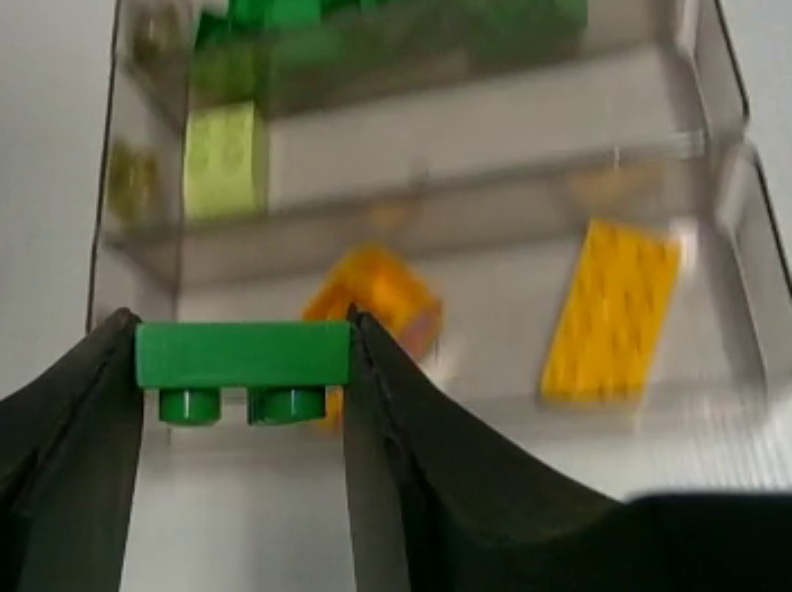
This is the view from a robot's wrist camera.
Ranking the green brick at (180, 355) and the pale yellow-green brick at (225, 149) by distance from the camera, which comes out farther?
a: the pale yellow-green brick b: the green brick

a

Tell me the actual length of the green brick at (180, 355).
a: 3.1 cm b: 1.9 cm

a

